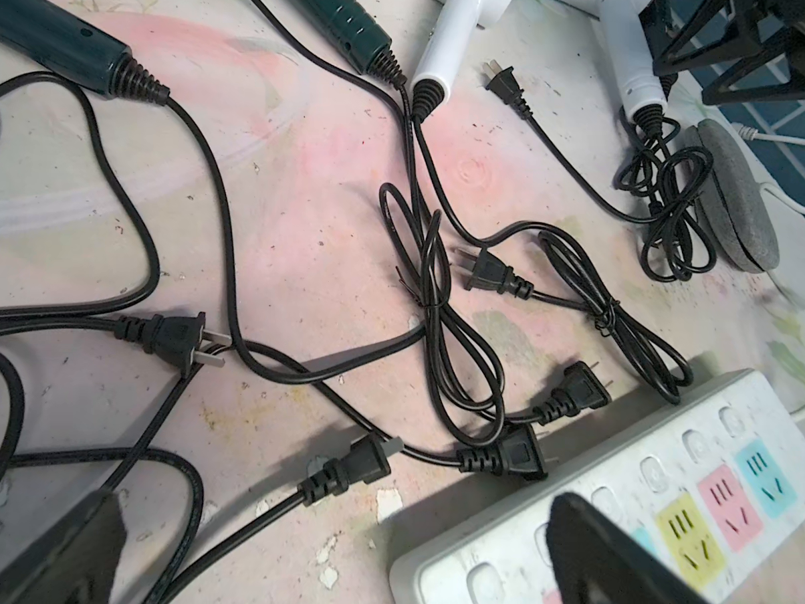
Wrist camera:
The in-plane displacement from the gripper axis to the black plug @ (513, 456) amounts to 9 centimeters to the right and 12 centimeters down.
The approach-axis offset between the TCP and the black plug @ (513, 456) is 10 centimeters.
